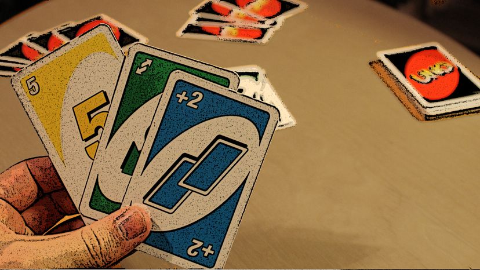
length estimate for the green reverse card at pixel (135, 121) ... 9cm
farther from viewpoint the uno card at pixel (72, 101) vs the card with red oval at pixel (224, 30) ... the card with red oval
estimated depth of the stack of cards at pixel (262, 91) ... 33cm
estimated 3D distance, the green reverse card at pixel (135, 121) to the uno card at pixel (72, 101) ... 4cm
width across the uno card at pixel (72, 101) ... 5cm
